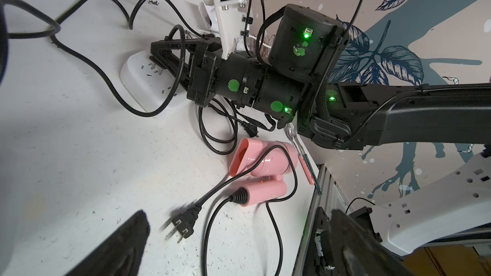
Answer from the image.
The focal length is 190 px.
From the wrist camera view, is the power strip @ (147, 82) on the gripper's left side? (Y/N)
Y

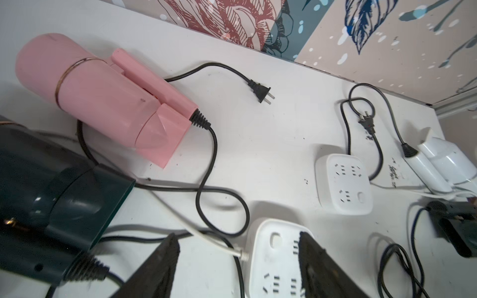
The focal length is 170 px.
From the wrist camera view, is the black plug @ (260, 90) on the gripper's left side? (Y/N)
N

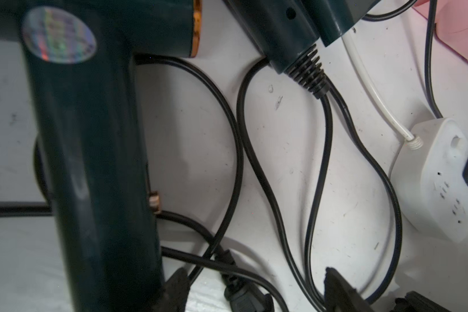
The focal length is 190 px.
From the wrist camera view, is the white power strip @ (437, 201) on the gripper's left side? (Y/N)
N

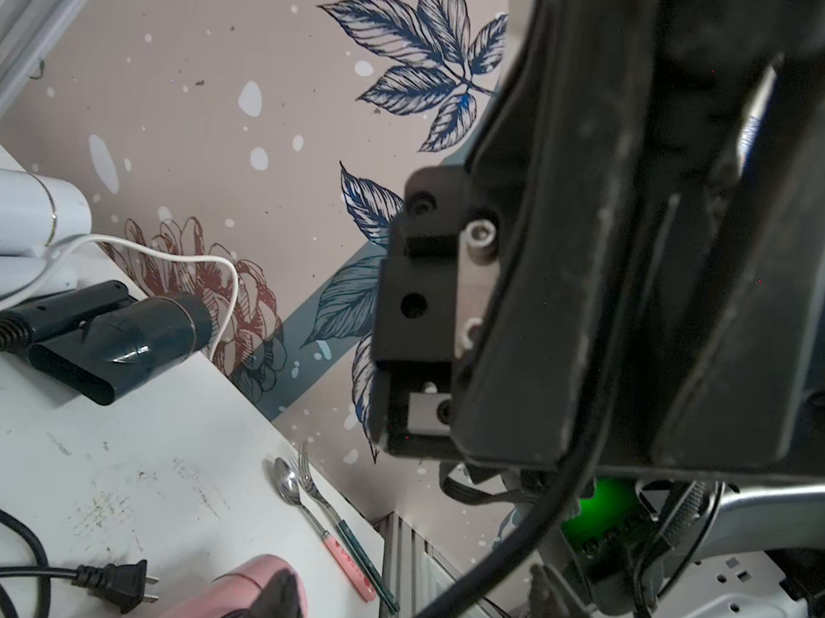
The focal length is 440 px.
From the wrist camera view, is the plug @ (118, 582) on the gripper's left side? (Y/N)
Y

